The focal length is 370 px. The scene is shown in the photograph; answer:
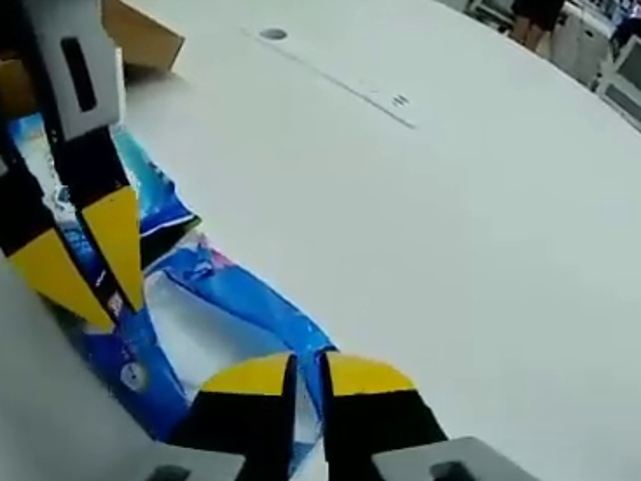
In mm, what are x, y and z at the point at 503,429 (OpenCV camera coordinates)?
(122, 130, 201)

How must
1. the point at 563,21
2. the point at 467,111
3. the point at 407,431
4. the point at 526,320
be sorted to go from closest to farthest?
the point at 407,431 < the point at 526,320 < the point at 467,111 < the point at 563,21

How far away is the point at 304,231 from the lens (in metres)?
0.269

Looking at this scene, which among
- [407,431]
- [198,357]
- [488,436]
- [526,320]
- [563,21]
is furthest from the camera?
[563,21]

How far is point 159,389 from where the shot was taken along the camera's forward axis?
13.8 centimetres

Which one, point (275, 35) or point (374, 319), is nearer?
point (374, 319)

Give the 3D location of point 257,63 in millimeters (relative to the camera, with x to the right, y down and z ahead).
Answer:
(-76, -212, 403)

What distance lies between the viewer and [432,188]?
0.324m

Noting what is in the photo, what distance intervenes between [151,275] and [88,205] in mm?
72

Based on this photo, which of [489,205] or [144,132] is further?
[489,205]

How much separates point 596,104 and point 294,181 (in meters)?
0.747

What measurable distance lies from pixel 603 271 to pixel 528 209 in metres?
0.113

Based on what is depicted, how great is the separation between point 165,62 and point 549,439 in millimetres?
486

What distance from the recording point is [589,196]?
377 millimetres

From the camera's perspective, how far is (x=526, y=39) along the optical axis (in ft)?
6.706

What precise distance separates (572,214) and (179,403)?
0.412 metres

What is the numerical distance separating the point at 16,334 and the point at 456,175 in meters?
0.392

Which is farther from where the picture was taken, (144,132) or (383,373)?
(144,132)

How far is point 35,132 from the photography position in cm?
22.4

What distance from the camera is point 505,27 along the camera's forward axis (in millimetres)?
2254

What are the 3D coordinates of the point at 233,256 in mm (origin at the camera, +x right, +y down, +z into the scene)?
(-59, 11, 245)

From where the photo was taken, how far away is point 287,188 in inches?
11.48

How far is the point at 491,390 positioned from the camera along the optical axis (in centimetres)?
21.7
